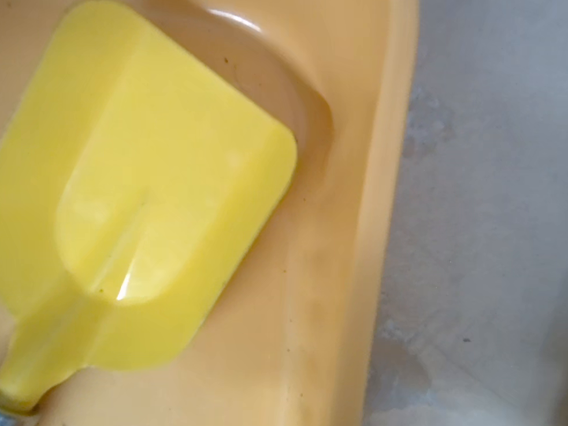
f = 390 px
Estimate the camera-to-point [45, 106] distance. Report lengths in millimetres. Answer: approx. 122 mm
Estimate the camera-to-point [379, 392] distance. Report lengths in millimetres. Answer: approx. 131 mm
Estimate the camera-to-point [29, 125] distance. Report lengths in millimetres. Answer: approx. 123 mm
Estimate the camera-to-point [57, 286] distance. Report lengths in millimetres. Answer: approx. 126 mm
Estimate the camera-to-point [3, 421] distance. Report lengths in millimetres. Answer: approx. 129 mm
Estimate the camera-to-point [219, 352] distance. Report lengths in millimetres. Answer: approx. 134 mm
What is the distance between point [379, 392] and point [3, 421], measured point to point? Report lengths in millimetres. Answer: approx. 122 mm
